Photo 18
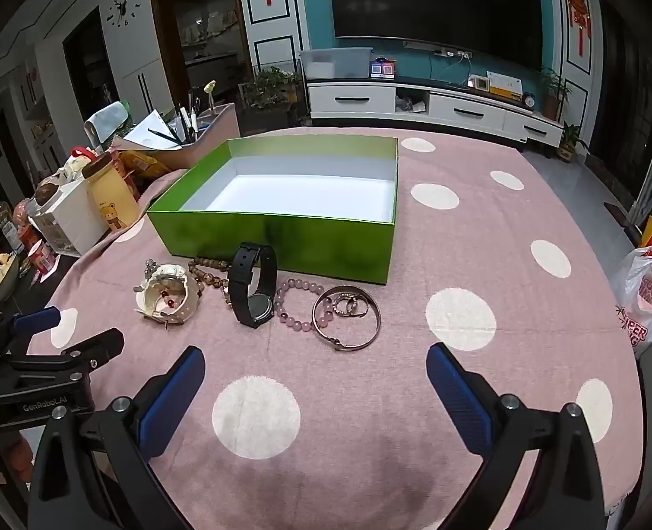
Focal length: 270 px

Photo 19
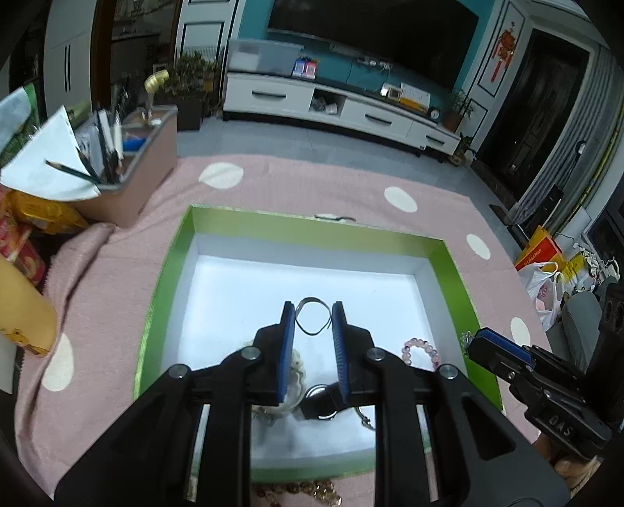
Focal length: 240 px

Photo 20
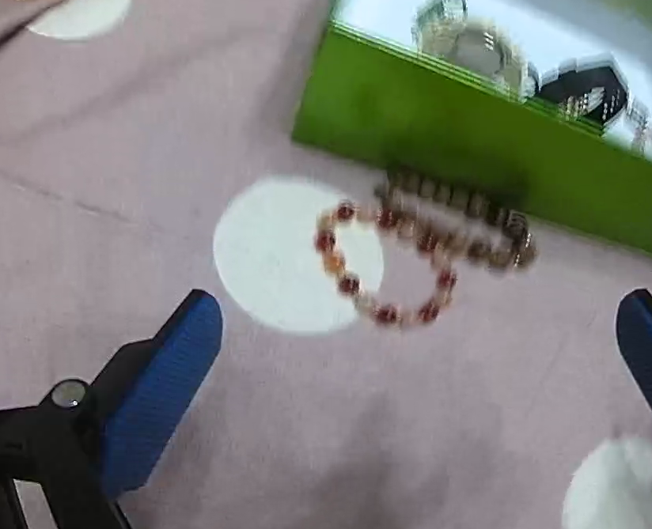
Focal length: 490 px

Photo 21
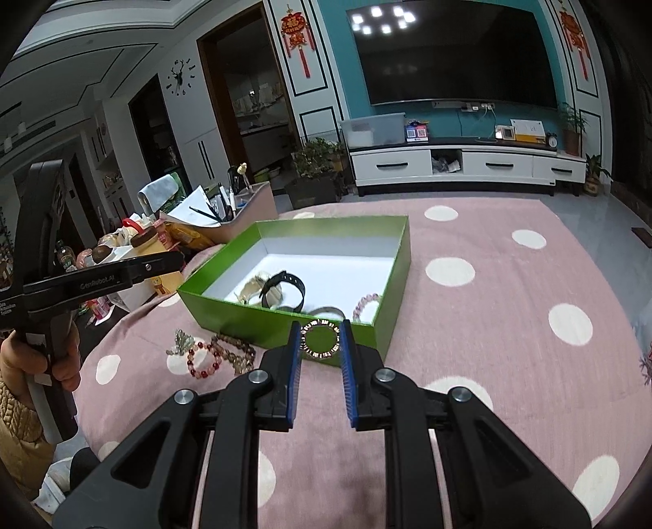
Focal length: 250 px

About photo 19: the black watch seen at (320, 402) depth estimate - 139 millimetres.
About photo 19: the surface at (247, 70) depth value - 1225 millimetres.
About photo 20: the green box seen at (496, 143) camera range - 196 millimetres.
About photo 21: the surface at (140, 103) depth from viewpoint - 2517 millimetres.
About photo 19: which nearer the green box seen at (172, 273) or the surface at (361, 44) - The green box seen at (172, 273).
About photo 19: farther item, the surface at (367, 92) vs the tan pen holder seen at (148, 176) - The surface at (367, 92).
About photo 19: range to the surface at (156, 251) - 233 millimetres.
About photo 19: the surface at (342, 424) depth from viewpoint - 165 millimetres.
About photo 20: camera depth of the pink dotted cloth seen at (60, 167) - 193 millimetres.
